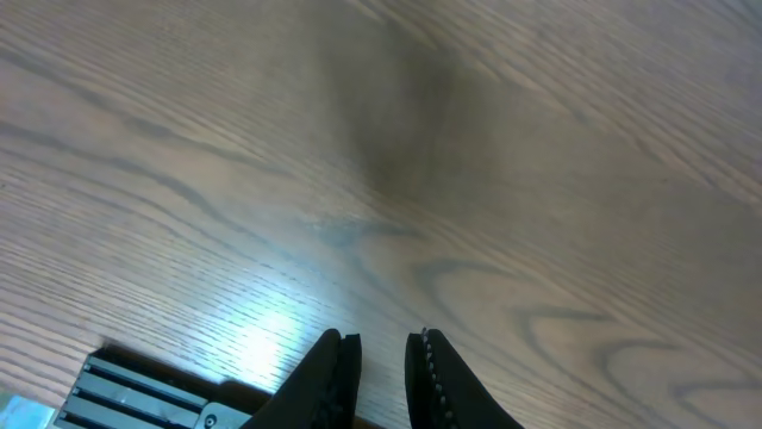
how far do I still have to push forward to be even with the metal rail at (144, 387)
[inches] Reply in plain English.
Projected onto the approach axis, the distance from the fingertips to the metal rail at (144, 387) comes to 6.0 in.
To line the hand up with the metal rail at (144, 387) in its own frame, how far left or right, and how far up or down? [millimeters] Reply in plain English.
In the gripper's frame, pointing the fingers straight at the metal rail at (144, 387) calls for a shift of 200 mm to the left and 199 mm down.
